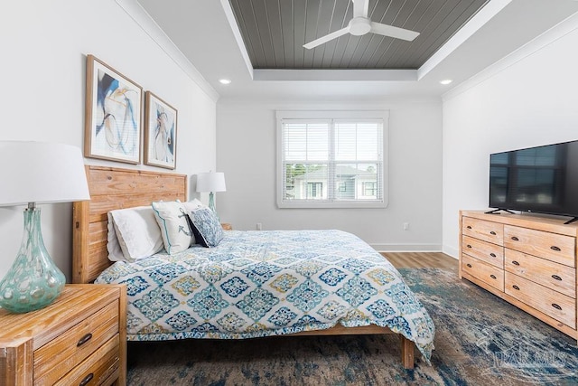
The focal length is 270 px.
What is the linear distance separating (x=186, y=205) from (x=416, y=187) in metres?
3.70

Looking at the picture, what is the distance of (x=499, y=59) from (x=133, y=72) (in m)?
3.88

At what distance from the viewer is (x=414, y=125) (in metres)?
4.54

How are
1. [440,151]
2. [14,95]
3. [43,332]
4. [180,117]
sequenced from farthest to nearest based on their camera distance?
[440,151]
[180,117]
[14,95]
[43,332]

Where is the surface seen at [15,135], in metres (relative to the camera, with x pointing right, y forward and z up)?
(-1.32, 1.32, 0.28)

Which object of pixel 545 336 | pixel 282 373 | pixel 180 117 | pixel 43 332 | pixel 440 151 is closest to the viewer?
pixel 43 332

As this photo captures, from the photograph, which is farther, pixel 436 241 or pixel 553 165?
pixel 436 241

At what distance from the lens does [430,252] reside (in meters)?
4.47

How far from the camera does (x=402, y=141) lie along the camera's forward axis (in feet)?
14.9

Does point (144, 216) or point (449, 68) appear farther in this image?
point (449, 68)

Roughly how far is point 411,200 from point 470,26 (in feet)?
8.45

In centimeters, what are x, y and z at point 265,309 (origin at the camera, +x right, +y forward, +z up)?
(-14, 171, -73)

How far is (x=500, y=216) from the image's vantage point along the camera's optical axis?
2.73 m

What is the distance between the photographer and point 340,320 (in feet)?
5.64

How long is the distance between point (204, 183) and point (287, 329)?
2330mm

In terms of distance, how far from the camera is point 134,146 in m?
2.23

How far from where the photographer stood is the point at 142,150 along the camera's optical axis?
2.36 metres

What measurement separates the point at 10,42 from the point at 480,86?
4604mm

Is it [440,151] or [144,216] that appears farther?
[440,151]

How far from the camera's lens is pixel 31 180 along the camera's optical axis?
3.34 feet

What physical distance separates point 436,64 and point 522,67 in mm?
852

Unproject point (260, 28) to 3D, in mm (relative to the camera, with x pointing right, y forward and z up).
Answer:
(-296, 2846, 1709)

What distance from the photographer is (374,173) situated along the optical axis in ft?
15.0
